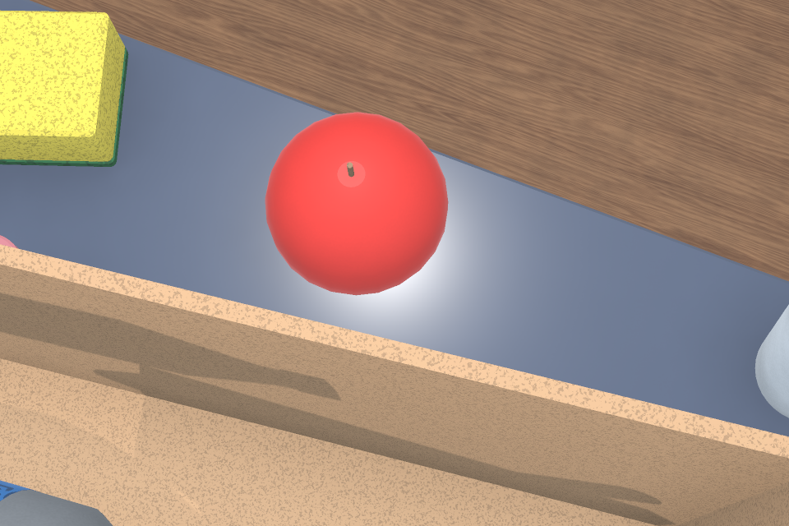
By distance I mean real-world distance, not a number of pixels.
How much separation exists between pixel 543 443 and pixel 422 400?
0.05 metres

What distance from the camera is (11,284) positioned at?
0.36 meters

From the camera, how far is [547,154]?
1.57 m

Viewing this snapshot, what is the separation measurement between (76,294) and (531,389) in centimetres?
13.5

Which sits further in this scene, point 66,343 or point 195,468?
point 195,468

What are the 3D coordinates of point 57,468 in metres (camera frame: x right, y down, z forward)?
(-0.151, 0.092, 0.535)

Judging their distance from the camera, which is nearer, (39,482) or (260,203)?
(39,482)

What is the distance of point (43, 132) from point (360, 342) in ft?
0.91

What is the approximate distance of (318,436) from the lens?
0.53 m

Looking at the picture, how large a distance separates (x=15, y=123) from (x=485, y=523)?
27.8cm

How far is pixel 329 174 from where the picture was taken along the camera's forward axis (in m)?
0.49

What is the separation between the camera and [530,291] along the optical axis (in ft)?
1.82

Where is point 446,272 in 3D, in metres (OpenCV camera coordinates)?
(0.024, 0.004, 0.559)

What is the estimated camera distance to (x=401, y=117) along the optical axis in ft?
5.21

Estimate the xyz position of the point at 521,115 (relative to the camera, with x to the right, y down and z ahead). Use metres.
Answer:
(0.168, -0.196, 1.583)

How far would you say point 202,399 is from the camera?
50.6cm

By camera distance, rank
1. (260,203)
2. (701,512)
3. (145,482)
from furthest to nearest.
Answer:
(260,203), (145,482), (701,512)

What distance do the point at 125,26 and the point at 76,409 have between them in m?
1.19

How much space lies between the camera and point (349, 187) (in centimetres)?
49.3

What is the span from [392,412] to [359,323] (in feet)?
0.48

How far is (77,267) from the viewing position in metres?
0.33

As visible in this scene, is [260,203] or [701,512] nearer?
[701,512]

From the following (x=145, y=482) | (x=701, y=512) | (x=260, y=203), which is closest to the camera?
(x=701, y=512)
